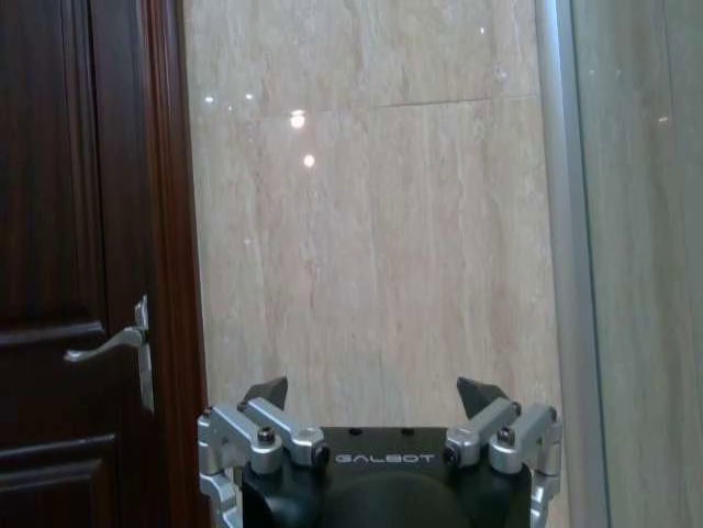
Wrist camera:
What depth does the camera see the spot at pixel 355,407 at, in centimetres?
Somewhere near 51.2 centimetres.
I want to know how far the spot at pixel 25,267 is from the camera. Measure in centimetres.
Approximately 57.9 centimetres.
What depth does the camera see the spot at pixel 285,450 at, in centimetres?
About 13.3 centimetres from the camera.
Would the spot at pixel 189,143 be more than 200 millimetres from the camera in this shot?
yes
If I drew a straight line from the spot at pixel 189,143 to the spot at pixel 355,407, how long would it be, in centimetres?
Approximately 36.4 centimetres.
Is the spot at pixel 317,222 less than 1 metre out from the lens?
yes
